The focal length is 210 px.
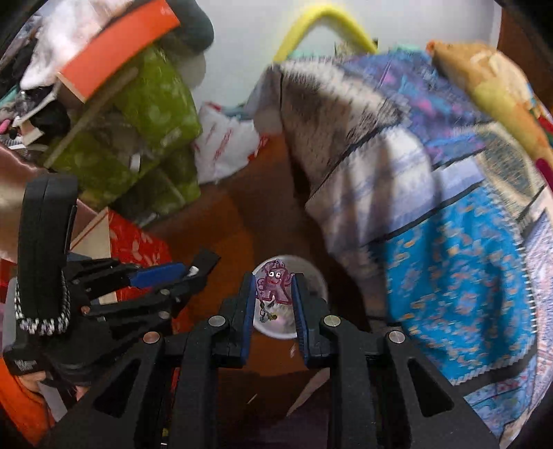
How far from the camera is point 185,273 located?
191 mm

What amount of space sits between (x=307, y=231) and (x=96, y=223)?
683 millimetres

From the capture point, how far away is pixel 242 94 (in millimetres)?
888

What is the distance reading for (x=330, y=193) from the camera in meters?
0.279

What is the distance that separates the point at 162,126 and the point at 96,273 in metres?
0.441

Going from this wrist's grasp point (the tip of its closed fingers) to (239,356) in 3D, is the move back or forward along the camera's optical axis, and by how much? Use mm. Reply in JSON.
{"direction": "back", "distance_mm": 65}

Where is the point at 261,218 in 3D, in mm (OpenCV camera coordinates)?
(-32, -36, 758)

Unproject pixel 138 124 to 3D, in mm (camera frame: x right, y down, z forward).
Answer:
(-319, -253, 402)

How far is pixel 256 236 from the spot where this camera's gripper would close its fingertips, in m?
0.607

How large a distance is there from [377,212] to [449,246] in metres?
0.100

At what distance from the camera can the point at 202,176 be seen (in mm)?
826

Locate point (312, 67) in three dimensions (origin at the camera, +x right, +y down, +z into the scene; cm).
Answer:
(7.5, -28.3, 28.9)

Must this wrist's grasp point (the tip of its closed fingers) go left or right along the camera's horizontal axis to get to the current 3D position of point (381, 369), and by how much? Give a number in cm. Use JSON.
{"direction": "right", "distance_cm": 4.1}

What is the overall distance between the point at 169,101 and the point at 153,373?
53.4 centimetres

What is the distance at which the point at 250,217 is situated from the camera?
76.8 cm

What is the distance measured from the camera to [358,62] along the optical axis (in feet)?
0.873

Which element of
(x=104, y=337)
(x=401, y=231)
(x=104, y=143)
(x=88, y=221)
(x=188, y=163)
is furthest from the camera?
(x=188, y=163)

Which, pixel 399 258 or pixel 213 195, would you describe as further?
pixel 213 195

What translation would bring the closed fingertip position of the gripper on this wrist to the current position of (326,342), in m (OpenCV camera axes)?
(0.020, 0.006, -0.058)

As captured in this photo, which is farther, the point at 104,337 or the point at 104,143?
the point at 104,143

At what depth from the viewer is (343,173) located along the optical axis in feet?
0.818

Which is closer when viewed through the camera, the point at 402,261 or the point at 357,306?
the point at 402,261

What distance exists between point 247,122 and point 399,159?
0.705 meters

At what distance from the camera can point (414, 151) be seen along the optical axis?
19.1cm

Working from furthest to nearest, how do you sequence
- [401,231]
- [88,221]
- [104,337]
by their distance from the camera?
[88,221]
[401,231]
[104,337]

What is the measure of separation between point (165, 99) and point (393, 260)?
0.548 m

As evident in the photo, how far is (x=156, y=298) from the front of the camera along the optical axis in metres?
0.128
